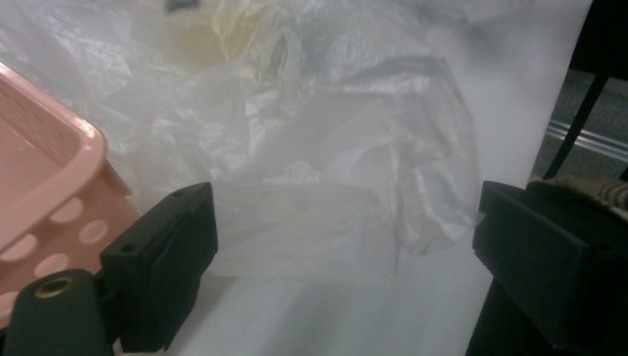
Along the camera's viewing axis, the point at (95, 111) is 22 centimeters out.
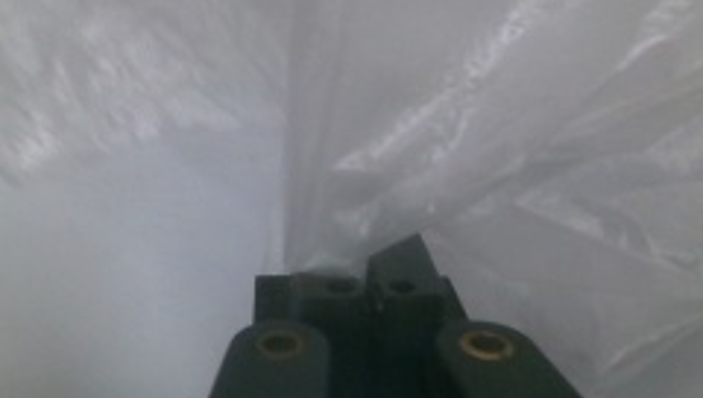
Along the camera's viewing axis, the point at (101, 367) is 13 centimeters out.
